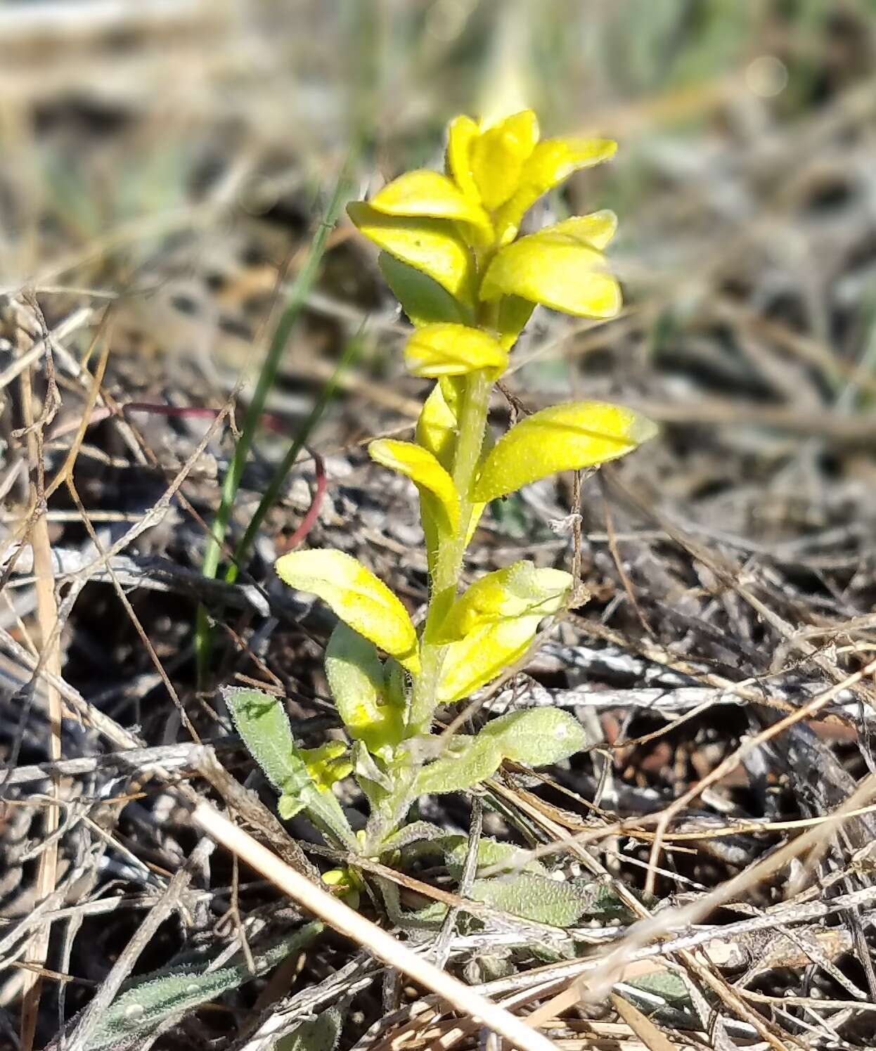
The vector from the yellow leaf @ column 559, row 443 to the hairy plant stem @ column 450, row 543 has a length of 2 centimetres.
